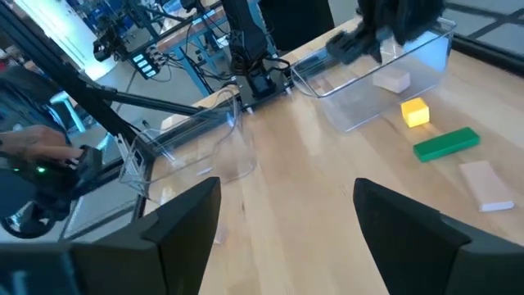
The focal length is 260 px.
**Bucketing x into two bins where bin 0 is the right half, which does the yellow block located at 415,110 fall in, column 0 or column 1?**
Column 0.

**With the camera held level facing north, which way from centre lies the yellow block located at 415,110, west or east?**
East.

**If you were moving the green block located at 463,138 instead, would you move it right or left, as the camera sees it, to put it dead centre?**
Left.

